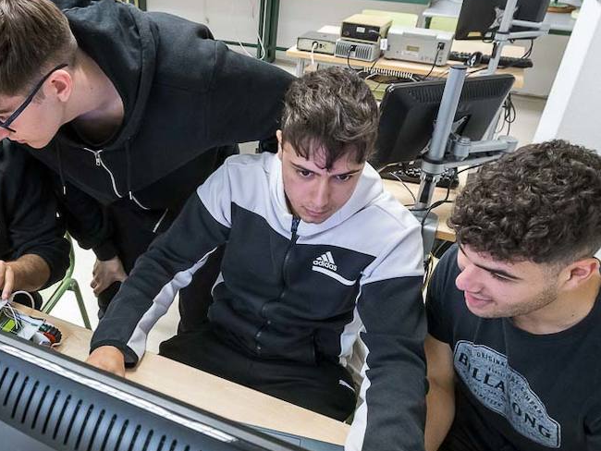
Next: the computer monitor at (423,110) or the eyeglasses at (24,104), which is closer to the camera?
The eyeglasses.
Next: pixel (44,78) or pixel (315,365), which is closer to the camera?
Pixel (44,78).
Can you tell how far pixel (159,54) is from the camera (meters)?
1.30 metres.
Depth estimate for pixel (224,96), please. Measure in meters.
1.33 metres.
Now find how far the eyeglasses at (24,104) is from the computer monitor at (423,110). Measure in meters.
0.98 metres.
